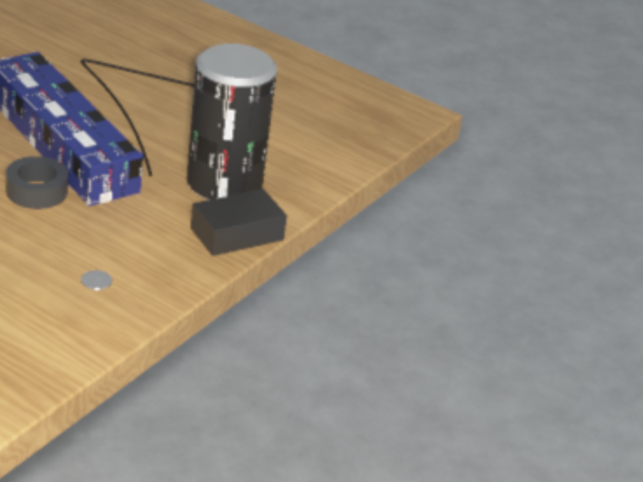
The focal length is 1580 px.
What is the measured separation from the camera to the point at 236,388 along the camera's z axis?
2419mm

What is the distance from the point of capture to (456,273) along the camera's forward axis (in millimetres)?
2738

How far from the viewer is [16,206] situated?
1292 millimetres

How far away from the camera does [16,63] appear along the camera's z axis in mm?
1403

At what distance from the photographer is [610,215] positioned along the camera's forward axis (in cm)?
294.9

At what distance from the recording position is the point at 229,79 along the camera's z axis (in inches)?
49.66

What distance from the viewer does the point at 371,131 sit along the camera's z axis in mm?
1458

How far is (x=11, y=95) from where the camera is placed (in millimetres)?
1378

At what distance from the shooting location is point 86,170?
4.229 feet
